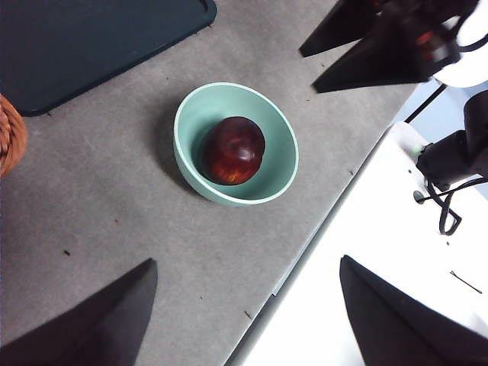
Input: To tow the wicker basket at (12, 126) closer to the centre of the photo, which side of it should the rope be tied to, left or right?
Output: right
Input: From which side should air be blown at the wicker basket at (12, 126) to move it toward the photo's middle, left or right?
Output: left
